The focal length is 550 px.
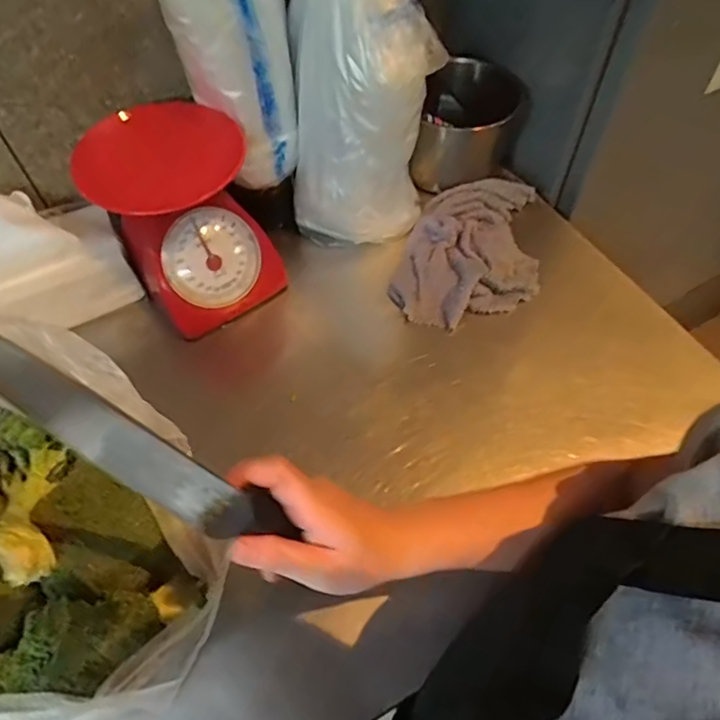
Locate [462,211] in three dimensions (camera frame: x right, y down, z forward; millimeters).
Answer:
(129, -187, 688)

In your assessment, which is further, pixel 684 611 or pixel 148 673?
pixel 148 673

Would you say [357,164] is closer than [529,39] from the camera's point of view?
Yes

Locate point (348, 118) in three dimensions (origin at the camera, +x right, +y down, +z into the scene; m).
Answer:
(-0.011, -0.237, 0.537)

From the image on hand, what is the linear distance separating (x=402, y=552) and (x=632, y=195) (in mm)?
834

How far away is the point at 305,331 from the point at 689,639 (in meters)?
0.711

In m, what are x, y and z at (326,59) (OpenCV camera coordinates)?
(-0.031, -0.280, 0.509)

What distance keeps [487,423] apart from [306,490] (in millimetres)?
304

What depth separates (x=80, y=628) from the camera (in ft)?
1.206

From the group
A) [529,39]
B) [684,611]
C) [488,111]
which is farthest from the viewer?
[488,111]

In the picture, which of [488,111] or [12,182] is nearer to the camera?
[12,182]

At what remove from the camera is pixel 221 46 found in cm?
49.7

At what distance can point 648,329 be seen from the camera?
589mm

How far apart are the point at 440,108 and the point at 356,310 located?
1.009ft

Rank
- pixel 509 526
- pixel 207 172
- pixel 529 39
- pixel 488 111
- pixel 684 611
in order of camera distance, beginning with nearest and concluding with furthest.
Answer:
pixel 684 611, pixel 509 526, pixel 207 172, pixel 529 39, pixel 488 111

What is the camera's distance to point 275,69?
54.8cm

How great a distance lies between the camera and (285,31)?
1.749 ft

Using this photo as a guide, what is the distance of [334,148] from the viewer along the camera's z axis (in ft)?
1.886

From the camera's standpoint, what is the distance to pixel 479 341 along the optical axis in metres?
0.598

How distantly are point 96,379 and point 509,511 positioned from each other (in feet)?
1.104

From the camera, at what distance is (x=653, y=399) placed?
1.829 feet

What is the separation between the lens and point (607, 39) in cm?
60.4

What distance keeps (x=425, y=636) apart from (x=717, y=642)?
0.286 metres
